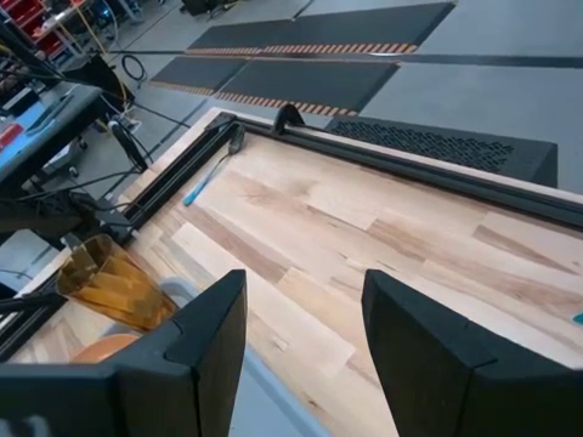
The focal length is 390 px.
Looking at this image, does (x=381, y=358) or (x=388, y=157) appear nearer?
(x=381, y=358)

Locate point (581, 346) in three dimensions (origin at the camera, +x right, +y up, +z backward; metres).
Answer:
(0.249, -0.110, -0.348)

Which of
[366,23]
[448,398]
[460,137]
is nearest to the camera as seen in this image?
[448,398]

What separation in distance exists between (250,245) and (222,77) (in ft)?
11.629

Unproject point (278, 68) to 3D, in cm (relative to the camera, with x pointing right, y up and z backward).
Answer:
(-11.3, 126.9, -334.5)

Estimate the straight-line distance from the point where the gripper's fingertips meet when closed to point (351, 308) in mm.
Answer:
374

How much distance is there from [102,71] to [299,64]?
95.41 inches

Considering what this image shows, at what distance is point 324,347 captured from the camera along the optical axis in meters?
0.449

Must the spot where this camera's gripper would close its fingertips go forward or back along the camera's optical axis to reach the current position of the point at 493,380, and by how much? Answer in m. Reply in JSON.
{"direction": "back", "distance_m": 0.054}

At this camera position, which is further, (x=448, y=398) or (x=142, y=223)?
(x=142, y=223)

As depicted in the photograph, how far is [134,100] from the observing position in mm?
4642

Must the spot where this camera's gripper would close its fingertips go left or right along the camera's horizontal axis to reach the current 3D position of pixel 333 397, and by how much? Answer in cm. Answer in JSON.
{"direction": "right", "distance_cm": 3.9}

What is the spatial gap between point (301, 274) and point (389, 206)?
0.150 meters

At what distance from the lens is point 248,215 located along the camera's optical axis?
2.173 ft

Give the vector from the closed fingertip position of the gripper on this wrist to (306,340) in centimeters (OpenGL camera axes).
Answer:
(1.3, -12.4, -35.5)

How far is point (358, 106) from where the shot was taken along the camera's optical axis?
7.998 feet

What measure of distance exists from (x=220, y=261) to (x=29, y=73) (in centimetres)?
134.2

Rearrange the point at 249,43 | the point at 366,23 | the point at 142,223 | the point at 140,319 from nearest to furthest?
the point at 140,319, the point at 142,223, the point at 366,23, the point at 249,43

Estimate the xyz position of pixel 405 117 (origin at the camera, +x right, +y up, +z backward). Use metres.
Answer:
(0.607, 0.544, -2.157)

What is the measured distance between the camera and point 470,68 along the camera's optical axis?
219.0 centimetres

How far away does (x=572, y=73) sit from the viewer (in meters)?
1.828

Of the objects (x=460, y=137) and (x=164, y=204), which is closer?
(x=164, y=204)

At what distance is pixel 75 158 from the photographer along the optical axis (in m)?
3.815

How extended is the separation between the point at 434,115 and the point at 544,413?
2.198m

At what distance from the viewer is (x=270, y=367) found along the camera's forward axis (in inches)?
18.20

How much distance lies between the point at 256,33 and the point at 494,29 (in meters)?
2.551

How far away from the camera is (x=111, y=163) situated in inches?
135.85
